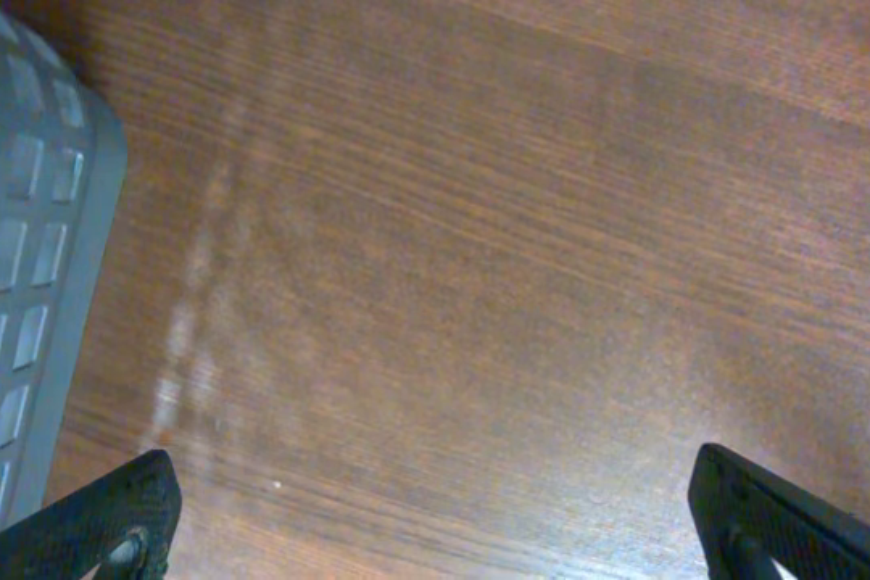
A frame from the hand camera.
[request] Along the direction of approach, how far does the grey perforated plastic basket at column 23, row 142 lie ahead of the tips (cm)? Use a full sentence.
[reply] Ignoring sideways offset, the grey perforated plastic basket at column 23, row 142 is ahead of the fingertips along the gripper's pointing direction by 11.7 centimeters.
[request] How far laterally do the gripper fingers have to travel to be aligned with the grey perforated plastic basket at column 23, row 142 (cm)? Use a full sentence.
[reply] Lining my fingers up with the grey perforated plastic basket at column 23, row 142 takes a sideways move of 14.7 centimeters to the left.
